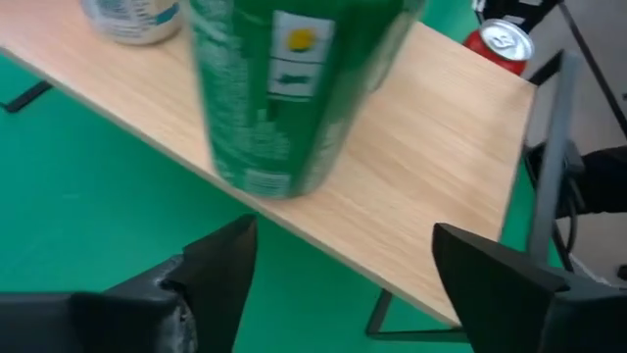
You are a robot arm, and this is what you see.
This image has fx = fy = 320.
Sliding the green can at [290, 54] over to the wooden board at [425, 170] would move it in the image in this vertical direction: down.
In image terms, the vertical direction the wooden board at [425, 170] must move to reach the red can at [500, 40] is up.
the wooden board at [425, 170] is the destination; in depth from the camera, the green can at [290, 54] goes farther
Compared with the green can at [290, 54], the red can at [500, 40] sits to the right in the photo.
